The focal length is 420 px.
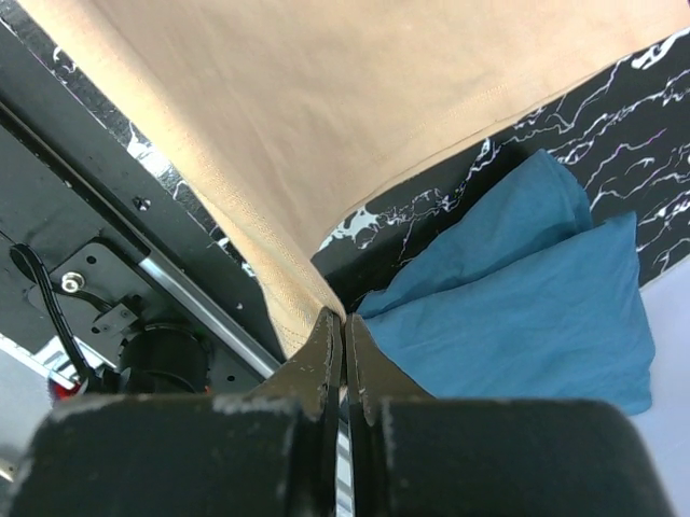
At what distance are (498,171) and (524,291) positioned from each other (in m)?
0.099

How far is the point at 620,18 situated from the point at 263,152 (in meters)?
0.274

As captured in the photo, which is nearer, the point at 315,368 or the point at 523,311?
the point at 315,368

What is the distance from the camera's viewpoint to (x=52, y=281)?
0.289m

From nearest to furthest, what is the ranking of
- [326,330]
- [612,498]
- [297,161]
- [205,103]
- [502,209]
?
1. [612,498]
2. [326,330]
3. [205,103]
4. [297,161]
5. [502,209]

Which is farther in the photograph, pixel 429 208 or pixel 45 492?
pixel 429 208

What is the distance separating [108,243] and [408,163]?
0.721 ft

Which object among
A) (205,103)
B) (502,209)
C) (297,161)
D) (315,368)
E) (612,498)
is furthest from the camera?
(502,209)

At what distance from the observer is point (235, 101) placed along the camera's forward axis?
0.251 metres

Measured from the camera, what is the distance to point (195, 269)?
0.318m

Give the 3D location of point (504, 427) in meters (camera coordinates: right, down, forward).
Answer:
(0.012, 0.013, 0.032)

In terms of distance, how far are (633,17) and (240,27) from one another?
27.9 centimetres

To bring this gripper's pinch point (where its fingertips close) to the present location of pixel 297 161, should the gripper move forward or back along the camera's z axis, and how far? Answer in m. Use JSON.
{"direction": "forward", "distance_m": 0.128}

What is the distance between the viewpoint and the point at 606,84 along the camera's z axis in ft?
1.058

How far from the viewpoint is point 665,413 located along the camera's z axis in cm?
38.1

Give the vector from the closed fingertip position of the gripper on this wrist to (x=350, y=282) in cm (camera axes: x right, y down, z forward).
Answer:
(0.3, -0.3, 19.9)

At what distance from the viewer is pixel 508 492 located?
1.16 inches

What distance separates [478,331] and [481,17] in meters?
0.216

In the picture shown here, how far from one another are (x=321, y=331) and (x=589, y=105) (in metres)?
0.320

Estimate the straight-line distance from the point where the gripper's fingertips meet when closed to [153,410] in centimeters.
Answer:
11.7

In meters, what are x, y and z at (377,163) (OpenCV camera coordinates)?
(0.021, -0.072, 0.305)

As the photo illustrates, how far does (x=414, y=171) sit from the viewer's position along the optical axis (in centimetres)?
31.8

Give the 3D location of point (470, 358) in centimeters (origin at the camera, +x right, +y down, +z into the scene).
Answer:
(9.1, 7.1, 31.7)

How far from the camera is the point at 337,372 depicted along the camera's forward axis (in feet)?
0.292

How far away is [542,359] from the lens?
0.326 m

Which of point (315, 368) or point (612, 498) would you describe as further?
point (315, 368)

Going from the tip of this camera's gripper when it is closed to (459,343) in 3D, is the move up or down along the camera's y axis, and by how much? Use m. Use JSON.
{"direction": "down", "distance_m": 0.039}
